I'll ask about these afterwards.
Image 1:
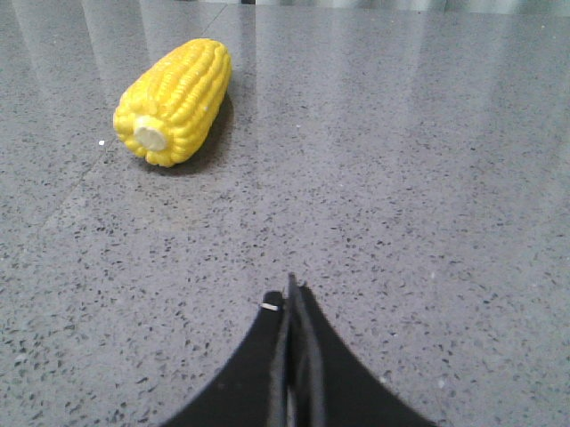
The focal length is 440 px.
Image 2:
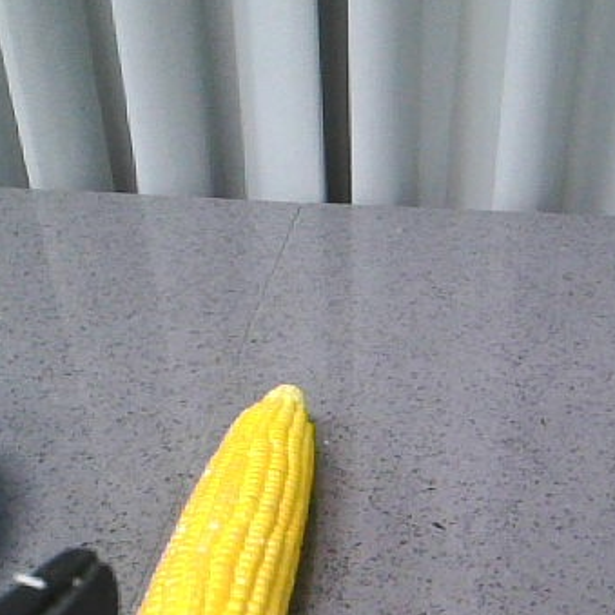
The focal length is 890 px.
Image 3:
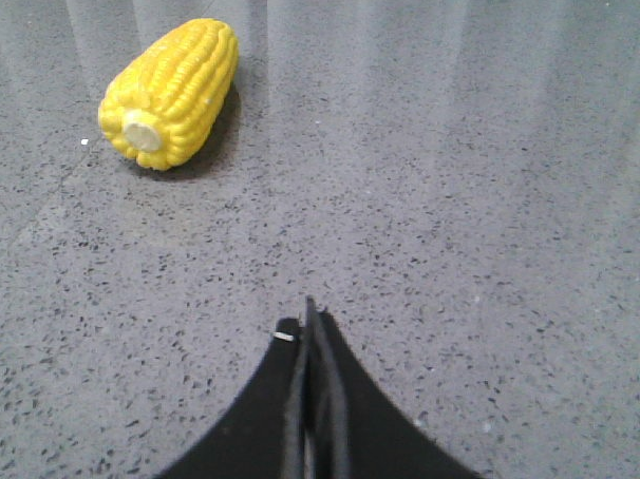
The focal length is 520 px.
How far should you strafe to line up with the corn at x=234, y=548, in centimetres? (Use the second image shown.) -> 6.4 cm left
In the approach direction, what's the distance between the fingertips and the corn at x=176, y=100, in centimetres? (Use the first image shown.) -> ~14.7 cm
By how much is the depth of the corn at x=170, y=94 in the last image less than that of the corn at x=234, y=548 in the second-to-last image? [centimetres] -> 9.0 cm
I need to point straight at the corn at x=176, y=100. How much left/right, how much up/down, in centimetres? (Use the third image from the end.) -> 6.2 cm left and 3.9 cm up
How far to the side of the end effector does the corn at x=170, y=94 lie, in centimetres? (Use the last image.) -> 6.3 cm left
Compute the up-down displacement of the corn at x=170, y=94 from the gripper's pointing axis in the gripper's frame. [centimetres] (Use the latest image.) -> 3.8 cm up
